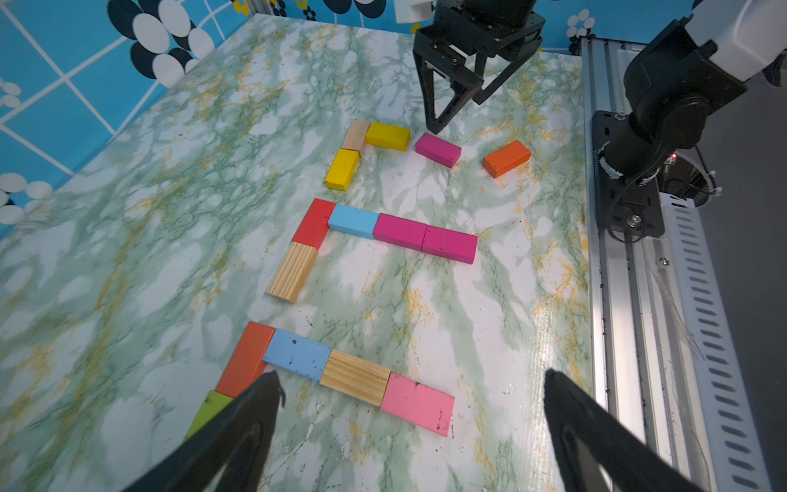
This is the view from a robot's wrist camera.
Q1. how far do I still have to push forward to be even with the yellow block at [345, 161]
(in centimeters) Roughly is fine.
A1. 32 centimeters

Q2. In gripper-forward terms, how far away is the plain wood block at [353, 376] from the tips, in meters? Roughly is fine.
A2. 0.11 meters

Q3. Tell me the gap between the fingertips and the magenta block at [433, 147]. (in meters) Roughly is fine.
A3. 0.33 meters

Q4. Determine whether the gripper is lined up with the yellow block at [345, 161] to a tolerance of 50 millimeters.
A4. no

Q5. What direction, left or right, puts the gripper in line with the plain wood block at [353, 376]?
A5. left

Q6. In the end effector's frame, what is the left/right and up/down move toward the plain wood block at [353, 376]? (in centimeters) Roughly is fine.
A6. 5 centimeters left, then 14 centimeters down

